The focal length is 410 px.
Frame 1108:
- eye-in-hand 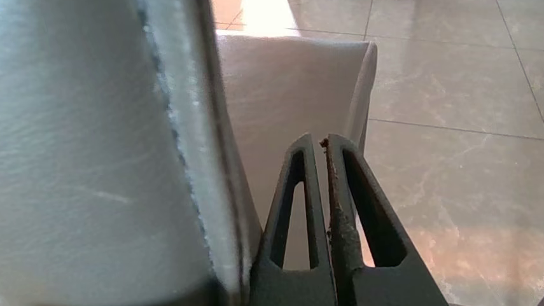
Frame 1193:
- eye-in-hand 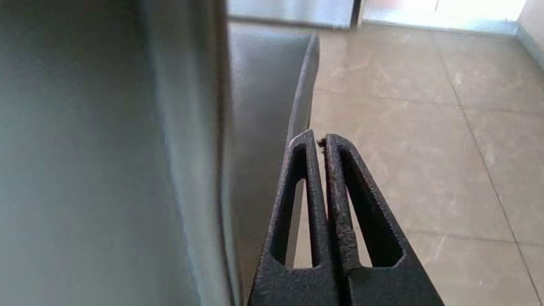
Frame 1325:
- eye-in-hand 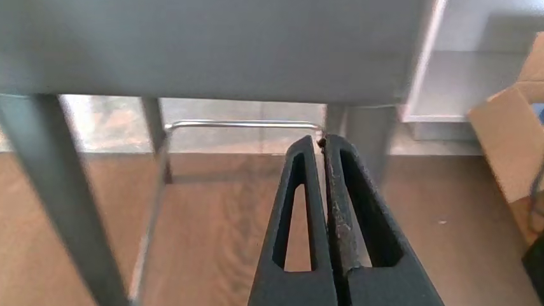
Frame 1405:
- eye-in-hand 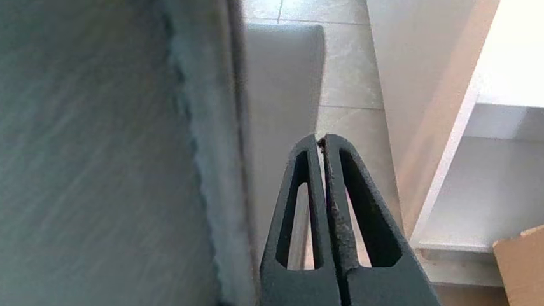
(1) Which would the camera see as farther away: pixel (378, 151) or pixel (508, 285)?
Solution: Pixel (378, 151)
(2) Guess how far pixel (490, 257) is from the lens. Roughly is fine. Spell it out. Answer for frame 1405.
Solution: Eighty-eight centimetres
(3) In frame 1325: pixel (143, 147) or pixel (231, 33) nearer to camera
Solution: Pixel (231, 33)
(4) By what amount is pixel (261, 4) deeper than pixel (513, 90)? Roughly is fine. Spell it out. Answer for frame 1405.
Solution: One hundred thirty-six centimetres
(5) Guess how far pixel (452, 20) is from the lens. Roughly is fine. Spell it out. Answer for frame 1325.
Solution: One hundred twenty-four centimetres
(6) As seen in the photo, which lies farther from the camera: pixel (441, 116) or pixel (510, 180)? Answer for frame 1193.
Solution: Pixel (441, 116)
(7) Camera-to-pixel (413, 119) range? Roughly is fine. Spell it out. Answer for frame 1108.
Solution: One hundred thirty-three centimetres
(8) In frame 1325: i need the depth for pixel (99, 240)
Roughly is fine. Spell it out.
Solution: Fifty-four centimetres
